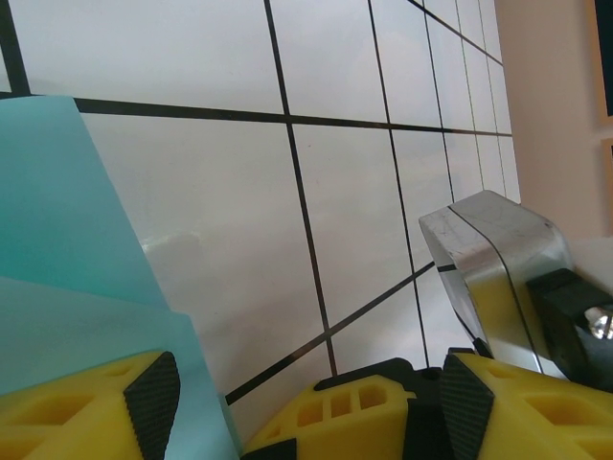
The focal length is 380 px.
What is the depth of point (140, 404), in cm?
7.5
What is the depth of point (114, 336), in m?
0.094
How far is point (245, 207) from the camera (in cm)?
14.5
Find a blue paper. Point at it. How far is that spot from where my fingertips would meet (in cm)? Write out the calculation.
Where the fingertips would meet: at (310, 370), depth: about 9.4 cm
Blue paper: at (67, 234), depth: about 9.2 cm
Forward = object depth - fingertip depth = 9.2 - 9.4 = -0.2 cm
Right of the fingertips: about -6.0 cm
Down from the fingertips: about -3.4 cm
Distance = sqrt(forward^2 + right^2 + down^2) = sqrt((-0.2)^2 + (-6.0)^2 + (-3.4)^2) = 6.9 cm
